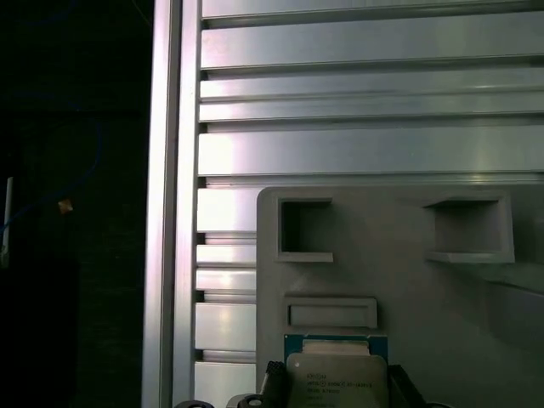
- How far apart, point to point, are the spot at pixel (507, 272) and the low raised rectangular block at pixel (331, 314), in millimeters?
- 122 mm
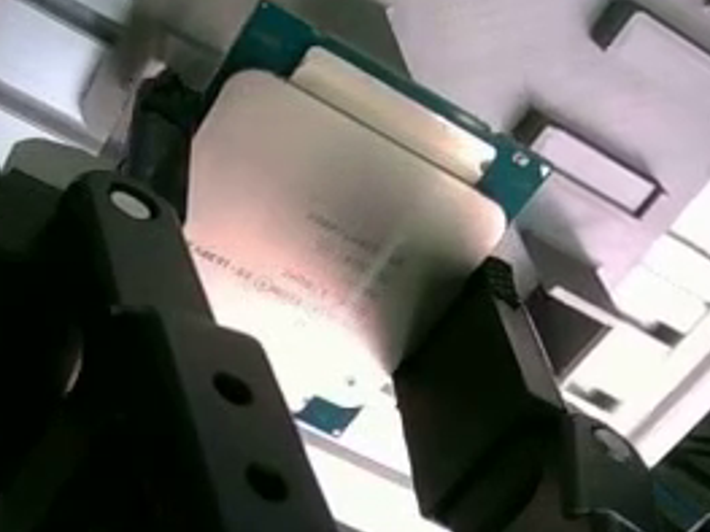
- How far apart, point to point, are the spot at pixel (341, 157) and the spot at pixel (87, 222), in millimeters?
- 55 mm
